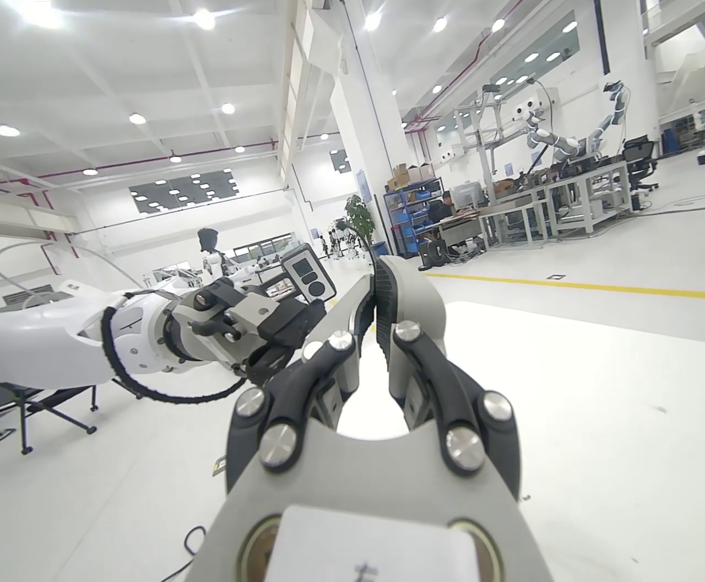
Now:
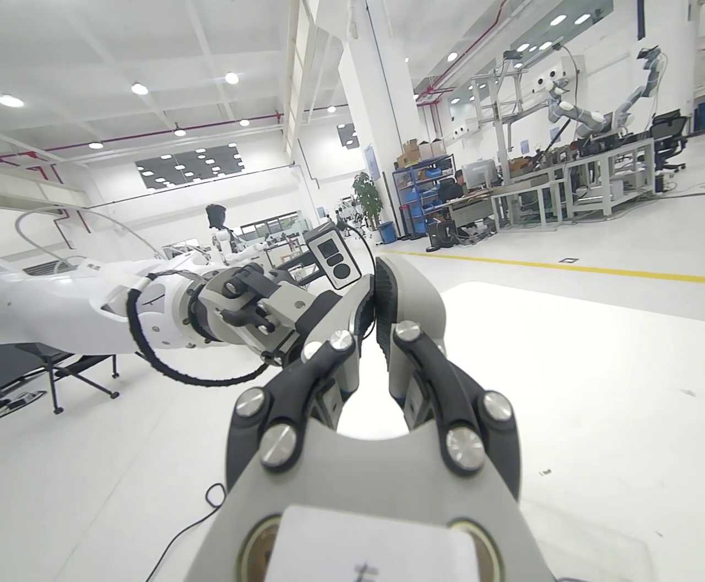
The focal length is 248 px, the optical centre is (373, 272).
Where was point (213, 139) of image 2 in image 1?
[209, 165]
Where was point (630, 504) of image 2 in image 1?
[610, 526]
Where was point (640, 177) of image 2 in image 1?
[617, 196]
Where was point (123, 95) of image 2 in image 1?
[120, 124]
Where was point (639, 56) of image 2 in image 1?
[605, 89]
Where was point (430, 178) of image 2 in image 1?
[420, 200]
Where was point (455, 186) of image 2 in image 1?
[444, 207]
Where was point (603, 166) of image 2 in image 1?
[582, 187]
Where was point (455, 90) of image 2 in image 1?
[440, 119]
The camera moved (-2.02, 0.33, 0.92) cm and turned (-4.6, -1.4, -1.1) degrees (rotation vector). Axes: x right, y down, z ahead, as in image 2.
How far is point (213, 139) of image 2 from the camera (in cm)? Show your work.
Match in image 1: (209, 165)
Lens distortion: small
With the camera's turn undone = (209, 165) rotated by (4.6, 1.4, 1.1) degrees = (214, 139)
Disparity in x = 214 - 213 = 1 px, too small to triangulate
Depth ≈ 617.0 cm
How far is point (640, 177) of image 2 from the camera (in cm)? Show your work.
Match in image 1: (617, 196)
Lens distortion: small
With the camera's turn undone = (617, 196) rotated by (4.6, 1.4, 1.1) degrees = (638, 176)
Disparity in x = 638 - 640 = -2 px, too small to triangulate
Depth ≈ 323.6 cm
